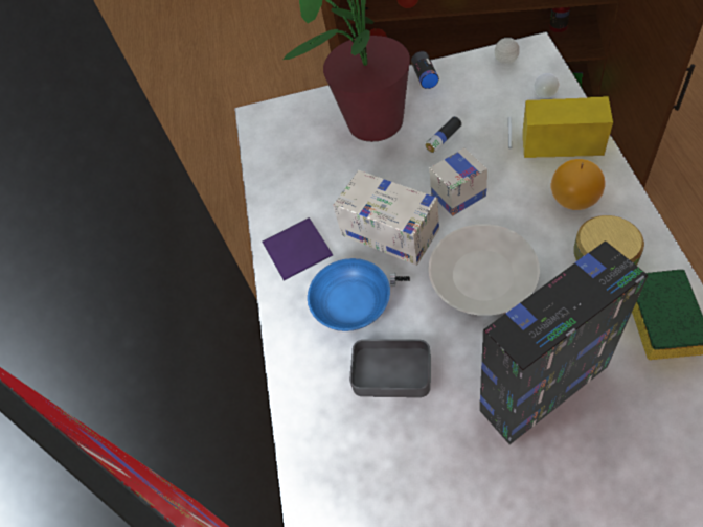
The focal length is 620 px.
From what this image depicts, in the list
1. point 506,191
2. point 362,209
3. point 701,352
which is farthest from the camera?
point 506,191

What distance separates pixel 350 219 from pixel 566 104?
36.5 cm

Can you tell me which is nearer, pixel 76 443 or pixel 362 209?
pixel 76 443

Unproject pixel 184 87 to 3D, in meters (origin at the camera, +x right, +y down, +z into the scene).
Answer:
(-0.667, -0.705, 2.516)

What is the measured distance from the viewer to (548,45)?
109.4 cm

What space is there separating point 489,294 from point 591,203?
0.194 metres

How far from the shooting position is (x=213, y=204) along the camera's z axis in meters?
2.136

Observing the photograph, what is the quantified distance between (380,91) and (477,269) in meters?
0.299

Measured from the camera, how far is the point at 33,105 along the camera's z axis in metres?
0.662

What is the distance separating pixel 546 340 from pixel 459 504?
9.65 inches

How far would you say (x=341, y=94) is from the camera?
93.8cm

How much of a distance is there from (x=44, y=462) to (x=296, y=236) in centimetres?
49.0

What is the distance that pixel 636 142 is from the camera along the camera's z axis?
5.958 ft

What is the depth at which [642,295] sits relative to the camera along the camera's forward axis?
2.496ft

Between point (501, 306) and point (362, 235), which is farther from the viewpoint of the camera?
point (362, 235)

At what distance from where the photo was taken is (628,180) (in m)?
0.905

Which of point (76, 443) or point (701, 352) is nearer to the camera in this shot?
point (76, 443)

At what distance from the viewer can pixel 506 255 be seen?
33.75 inches

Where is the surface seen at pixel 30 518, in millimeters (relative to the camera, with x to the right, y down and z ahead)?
(-247, 196, 487)

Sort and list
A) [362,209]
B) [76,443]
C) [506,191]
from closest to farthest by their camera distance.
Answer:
[76,443] < [362,209] < [506,191]

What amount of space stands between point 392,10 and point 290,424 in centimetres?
152.1

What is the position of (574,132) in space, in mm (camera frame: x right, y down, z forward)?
(326, -192, 904)

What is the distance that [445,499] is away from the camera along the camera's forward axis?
2.290 ft
